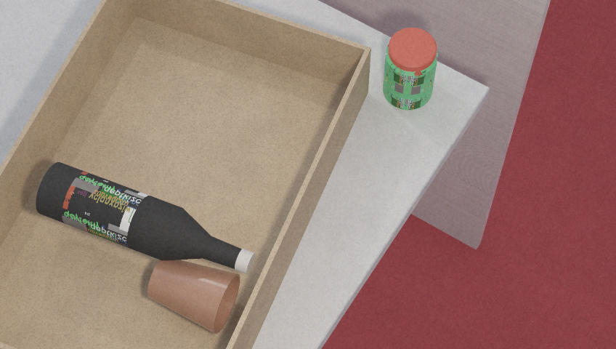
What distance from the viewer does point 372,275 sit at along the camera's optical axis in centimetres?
256.9

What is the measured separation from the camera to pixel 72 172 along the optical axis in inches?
61.75

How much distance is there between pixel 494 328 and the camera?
2.51 meters

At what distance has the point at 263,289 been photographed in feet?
4.99

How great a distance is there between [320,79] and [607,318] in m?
1.07

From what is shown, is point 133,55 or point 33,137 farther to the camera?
point 133,55

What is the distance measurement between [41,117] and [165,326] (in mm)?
344

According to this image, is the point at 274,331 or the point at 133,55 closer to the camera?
the point at 274,331

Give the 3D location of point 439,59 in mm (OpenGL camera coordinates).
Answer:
(235, 206, -2079)

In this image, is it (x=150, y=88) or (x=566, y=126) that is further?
(x=566, y=126)

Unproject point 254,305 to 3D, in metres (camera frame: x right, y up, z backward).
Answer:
(-0.069, -0.169, -1.499)

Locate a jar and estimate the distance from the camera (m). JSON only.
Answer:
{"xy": [410, 68], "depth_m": 1.659}

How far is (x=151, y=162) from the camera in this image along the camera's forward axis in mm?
1719

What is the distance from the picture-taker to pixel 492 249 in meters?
2.60

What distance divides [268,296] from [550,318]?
1.12m

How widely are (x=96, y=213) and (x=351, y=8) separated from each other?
0.76m

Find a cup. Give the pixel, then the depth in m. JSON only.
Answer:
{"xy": [195, 291], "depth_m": 1.536}

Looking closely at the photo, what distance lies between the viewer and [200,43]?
1.82 meters

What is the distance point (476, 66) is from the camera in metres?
2.03
